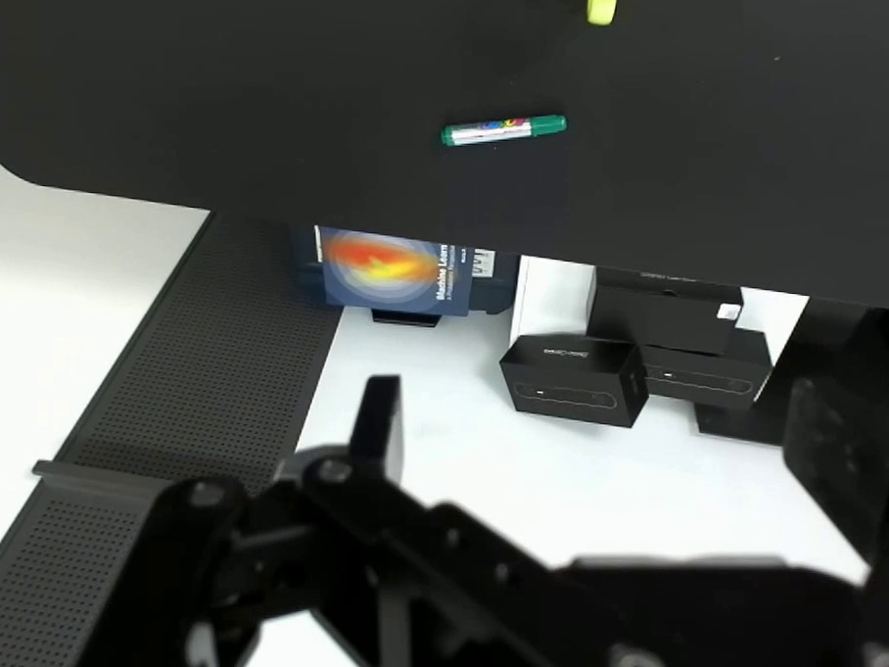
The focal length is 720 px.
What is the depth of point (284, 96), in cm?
70.2
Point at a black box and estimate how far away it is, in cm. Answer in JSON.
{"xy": [572, 374], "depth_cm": 105.2}
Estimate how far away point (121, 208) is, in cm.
139.8
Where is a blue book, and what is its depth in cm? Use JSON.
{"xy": [394, 273], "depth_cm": 113.8}
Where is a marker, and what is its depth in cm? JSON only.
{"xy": [506, 129], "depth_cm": 68.3}
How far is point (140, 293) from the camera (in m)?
1.247
